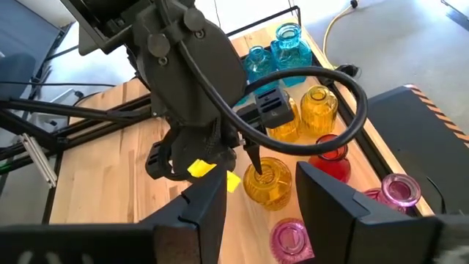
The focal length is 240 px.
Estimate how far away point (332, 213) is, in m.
0.071
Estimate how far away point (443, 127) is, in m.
1.238
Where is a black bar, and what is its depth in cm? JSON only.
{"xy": [13, 124], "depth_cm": 55.8}
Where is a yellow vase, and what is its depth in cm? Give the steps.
Position in the image: (267, 187)
Edge pixels: (243, 183), (291, 183)
Apparent span = 291 - 243 = 48 px
Physical span ≈ 7.0 cm
Distance = focal length × physical span / apparent span = 240 × 7.0 / 48 = 35.0 cm
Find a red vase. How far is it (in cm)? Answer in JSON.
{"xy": [331, 161], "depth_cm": 32.4}
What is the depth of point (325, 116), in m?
0.398
